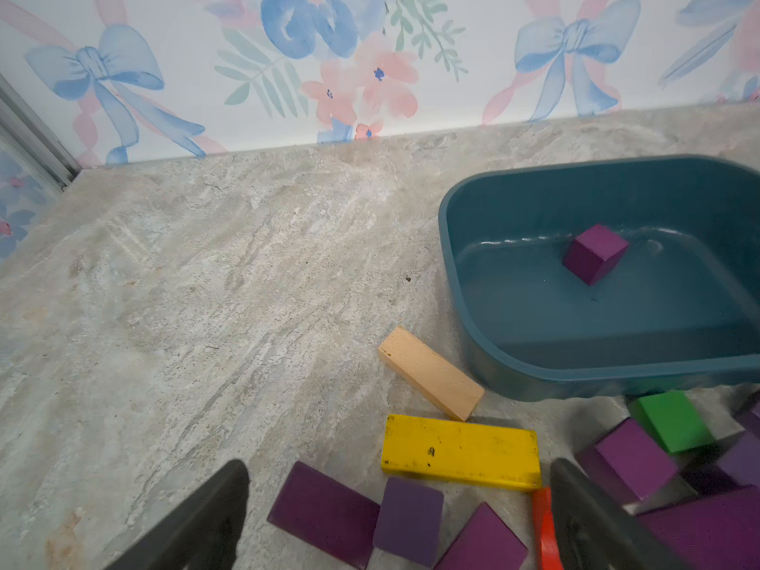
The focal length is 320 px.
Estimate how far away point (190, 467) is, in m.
0.20
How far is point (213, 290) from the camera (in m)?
0.29
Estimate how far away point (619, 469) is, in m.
0.16
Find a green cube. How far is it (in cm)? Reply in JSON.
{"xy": [668, 416], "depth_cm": 18.7}
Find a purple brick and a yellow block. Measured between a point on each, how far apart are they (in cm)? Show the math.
Purple brick: pixel (623, 461), depth ≈ 16.5 cm
Yellow block: pixel (474, 454), depth ≈ 18.3 cm
Offset in the image plane ≈ 7.3 cm
Depth offset = 18.3 − 16.5 = 1.8 cm
Total distance = √(offset in the image plane² + depth offset²) = √(7.3² + 1.8²) = 7.5 cm
